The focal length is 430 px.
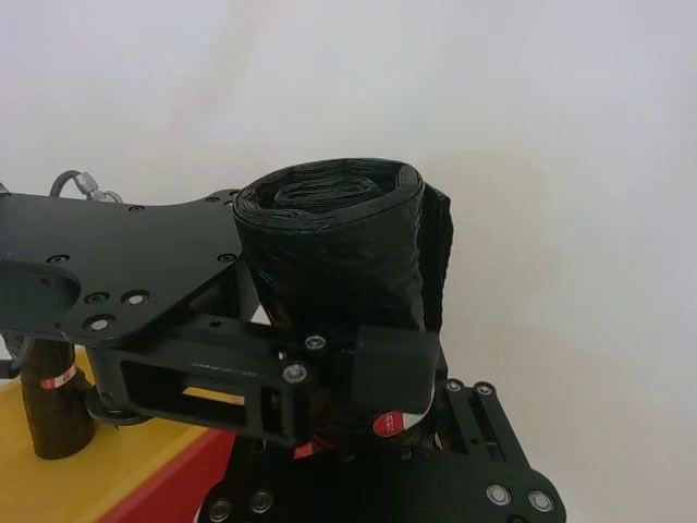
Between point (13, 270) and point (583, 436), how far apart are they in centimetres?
25.5

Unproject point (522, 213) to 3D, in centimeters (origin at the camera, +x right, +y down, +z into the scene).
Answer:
(8.2, -2.3, 20.4)

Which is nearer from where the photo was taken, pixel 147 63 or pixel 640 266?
pixel 640 266

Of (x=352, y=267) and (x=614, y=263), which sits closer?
(x=352, y=267)

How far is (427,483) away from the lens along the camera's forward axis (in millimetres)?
101

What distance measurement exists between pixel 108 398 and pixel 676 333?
0.712 ft

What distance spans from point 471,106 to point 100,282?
0.171 metres

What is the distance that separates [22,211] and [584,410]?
25.6 cm

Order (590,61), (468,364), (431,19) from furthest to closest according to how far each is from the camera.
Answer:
(468,364) → (431,19) → (590,61)

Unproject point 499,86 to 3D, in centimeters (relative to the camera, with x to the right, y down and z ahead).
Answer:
(6.7, -7.9, 19.2)

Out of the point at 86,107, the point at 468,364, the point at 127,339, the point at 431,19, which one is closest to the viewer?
the point at 127,339

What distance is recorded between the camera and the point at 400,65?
0.213 m

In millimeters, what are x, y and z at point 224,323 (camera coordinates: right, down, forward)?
(-31, 15, 105)

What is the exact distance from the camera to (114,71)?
1.099 feet

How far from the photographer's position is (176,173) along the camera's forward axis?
33.3cm

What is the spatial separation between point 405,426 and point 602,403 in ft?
0.466

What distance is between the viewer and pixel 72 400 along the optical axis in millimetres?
368

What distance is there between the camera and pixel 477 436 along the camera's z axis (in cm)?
12.7

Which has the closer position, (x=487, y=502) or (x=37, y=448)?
(x=487, y=502)

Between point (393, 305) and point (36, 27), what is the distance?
0.452m

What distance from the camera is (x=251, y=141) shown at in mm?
282

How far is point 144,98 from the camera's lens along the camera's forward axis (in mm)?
326

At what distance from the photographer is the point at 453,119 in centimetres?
20.7
